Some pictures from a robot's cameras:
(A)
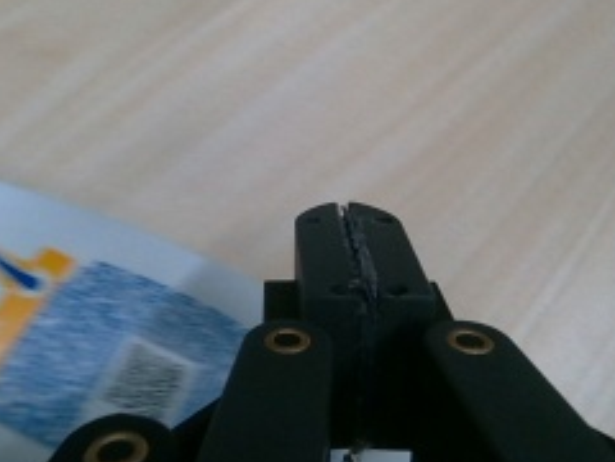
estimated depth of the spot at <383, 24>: 8 in
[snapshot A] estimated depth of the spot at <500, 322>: 6 in
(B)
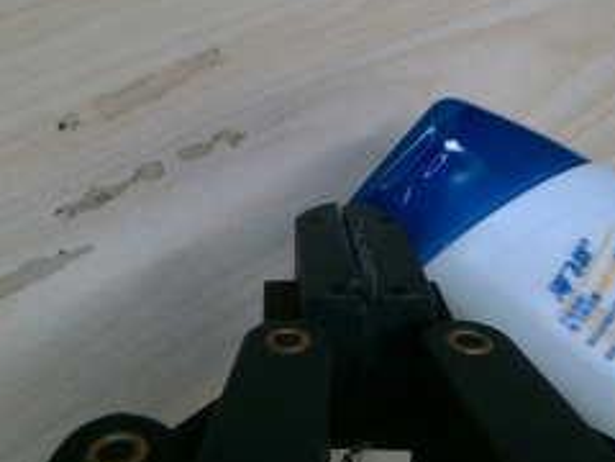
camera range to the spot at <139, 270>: 5 in
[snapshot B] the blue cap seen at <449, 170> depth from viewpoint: 5 in
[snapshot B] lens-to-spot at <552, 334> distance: 4 in
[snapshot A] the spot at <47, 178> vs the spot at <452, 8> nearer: the spot at <47, 178>
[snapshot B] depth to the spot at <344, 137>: 6 in
